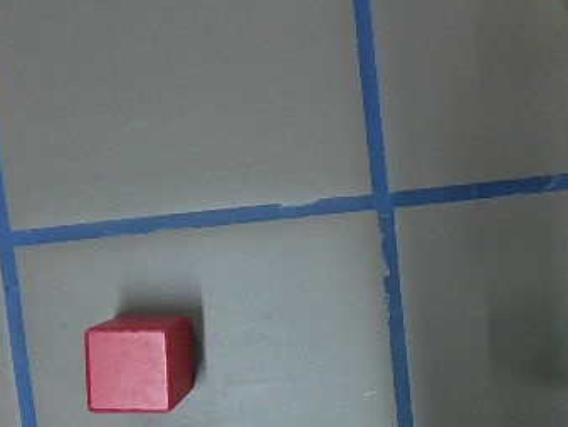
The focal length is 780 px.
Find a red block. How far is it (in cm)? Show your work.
Location: (140, 355)
Edge pixels: (86, 363), (194, 363)
Size in the image = 194 - 86 = 108 px
Real size ≈ 6.6 cm
Distance from the camera = focal length × real size / size in the image = 780 × 6.6 / 108 = 47.7 cm
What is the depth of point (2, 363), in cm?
49.6
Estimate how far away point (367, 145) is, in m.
0.473
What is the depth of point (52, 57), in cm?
47.5
